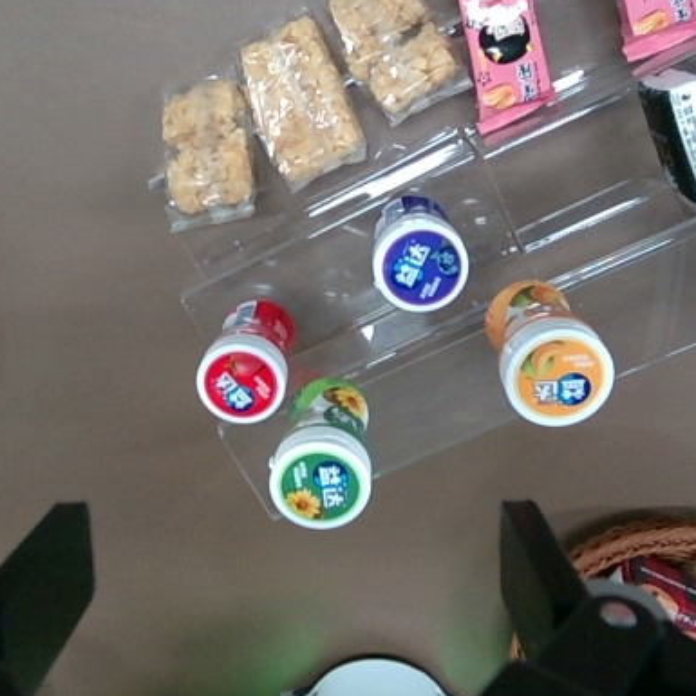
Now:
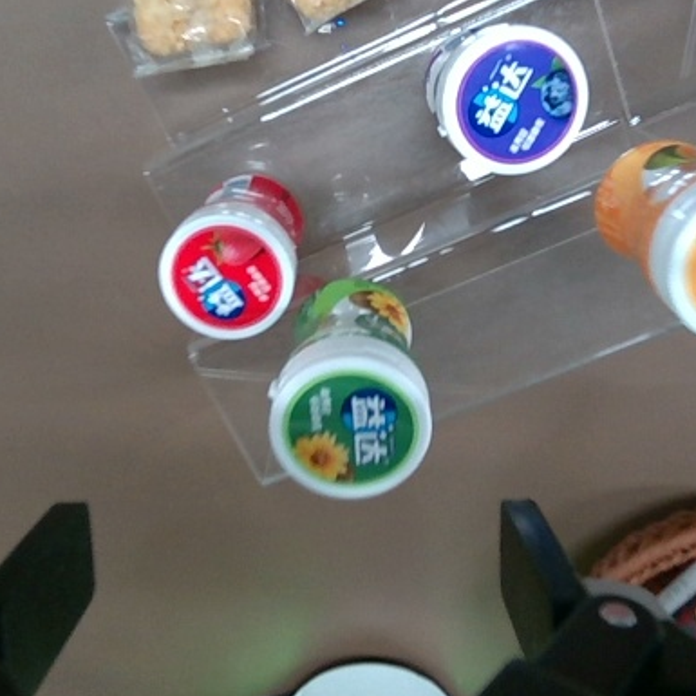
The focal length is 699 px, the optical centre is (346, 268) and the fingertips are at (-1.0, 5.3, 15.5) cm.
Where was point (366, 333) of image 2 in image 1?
[328, 424]
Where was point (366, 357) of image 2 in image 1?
[327, 441]
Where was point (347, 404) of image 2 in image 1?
[316, 471]
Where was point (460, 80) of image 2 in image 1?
[384, 254]
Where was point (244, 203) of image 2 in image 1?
[250, 333]
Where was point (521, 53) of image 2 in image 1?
[421, 238]
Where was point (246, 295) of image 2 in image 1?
[254, 395]
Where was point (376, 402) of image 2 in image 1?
[334, 469]
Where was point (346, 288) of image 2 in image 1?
[321, 386]
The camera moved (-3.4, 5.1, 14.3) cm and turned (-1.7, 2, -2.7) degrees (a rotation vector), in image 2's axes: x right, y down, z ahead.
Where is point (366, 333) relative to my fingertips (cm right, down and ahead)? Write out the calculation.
In image 1: (328, 424)
Lens distortion: small
With the camera's turn undone = (328, 424) rotated by (1.7, -2, 2.7) degrees = (297, 401)
Shift in x = 297 − 366 = -69 px
Pixels from centre = 297 − 346 = -49 px
Depth = (focal length × move right − pixels from centre × move ahead) ÷ shift = (699 × (-3.4) − (-49) × 14.3) ÷ (-69) = (-2376.6 − (-700.7)) ÷ (-69) = -1675.9 ÷ (-69) = 24.3 cm
Right of the camera = (x − centre x) × depth ÷ focal length = (366 − 346) × 24.3 ÷ 699 = 0.7 cm
Down from the camera = (y − centre y) × depth ÷ focal length = (333 − 268) × 24.3 ÷ 699 = 2.3 cm
Offset = (right, down, depth) − fingertips = (0.7, 2.3, 24.3) − (-1.0, 5.3, 15.5) = (1.7, -3.0, 8.8) cm
Between the fingers? no
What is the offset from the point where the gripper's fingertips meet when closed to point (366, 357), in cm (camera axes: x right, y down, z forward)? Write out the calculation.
In image 1: (327, 441)
Lens distortion: small
With the camera's turn undone = (327, 441) rotated by (1.7, -2, 2.7) degrees = (295, 418)
Shift in x = 295 − 366 = -71 px
Pixels from centre = 295 − 346 = -51 px
Depth = (focal length × move right − pixels from centre × move ahead) ÷ shift = (699 × (-3.4) − (-51) × 14.3) ÷ (-71) = (-2376.6 − (-729.3)) ÷ (-71) = -1647.3 ÷ (-71) = 23.2 cm
Right of the camera = (x − centre x) × depth ÷ focal length = (366 − 346) × 23.2 ÷ 699 = 0.7 cm
Down from the camera = (y − centre y) × depth ÷ focal length = (357 − 268) × 23.2 ÷ 699 = 3.0 cm
Offset = (right, down, depth) − fingertips = (0.7, 3.0, 23.2) − (-1.0, 5.3, 15.5) = (1.7, -2.3, 7.7) cm
Between the fingers? no
